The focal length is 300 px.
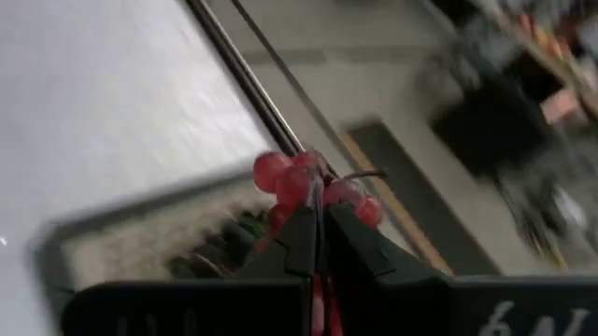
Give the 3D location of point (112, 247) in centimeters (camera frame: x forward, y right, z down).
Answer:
(28.5, -17.5, 7.7)

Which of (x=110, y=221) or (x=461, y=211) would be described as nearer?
(x=110, y=221)

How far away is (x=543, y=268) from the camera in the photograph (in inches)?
80.42

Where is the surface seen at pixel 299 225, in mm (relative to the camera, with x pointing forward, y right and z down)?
(84, 1, 16)

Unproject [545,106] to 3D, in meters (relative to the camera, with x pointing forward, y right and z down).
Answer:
(2.163, 1.790, -0.434)

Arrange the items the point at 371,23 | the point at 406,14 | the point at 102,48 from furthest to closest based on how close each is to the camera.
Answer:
the point at 406,14 → the point at 371,23 → the point at 102,48

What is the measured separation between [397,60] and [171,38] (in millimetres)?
2781

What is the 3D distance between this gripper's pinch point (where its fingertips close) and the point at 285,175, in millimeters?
26

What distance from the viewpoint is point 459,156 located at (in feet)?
7.78

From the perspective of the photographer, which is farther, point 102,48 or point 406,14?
point 406,14

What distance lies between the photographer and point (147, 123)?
14.92 inches

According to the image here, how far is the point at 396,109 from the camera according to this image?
234.3 cm

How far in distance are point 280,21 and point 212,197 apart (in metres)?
2.23

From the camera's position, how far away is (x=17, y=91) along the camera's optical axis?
0.33 m

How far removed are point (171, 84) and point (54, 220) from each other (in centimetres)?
23.3

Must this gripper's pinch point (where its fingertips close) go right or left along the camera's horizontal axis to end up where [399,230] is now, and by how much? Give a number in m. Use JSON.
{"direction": "right", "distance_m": 0.541}

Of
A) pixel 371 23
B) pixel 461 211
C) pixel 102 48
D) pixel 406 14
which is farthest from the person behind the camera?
pixel 406 14

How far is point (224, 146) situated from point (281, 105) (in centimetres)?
135.8

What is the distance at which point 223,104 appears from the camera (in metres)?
0.46

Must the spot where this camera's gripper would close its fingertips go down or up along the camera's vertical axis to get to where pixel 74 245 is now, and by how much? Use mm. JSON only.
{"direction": "down", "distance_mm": 53}

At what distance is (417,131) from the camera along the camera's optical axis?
7.566 feet

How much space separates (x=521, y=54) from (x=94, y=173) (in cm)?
284.4

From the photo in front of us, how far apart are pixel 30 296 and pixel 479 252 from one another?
2.13 meters

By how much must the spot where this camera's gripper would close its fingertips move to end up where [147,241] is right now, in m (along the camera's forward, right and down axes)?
(0.193, -0.160, 0.056)

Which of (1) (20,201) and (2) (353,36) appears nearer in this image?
(1) (20,201)

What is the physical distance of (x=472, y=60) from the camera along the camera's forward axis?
2585 mm

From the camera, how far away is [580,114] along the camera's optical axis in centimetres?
221.4
